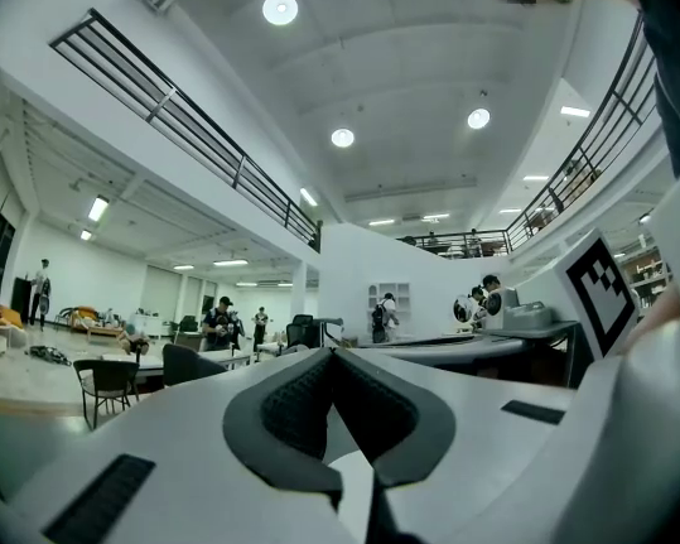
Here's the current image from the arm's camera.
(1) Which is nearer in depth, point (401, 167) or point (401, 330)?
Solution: point (401, 330)
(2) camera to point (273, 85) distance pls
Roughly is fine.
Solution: 3.0 m
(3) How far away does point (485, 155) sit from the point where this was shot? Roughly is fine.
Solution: 4.7 m
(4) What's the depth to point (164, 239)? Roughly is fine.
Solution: 3.5 m
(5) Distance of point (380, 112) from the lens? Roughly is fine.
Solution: 3.9 m
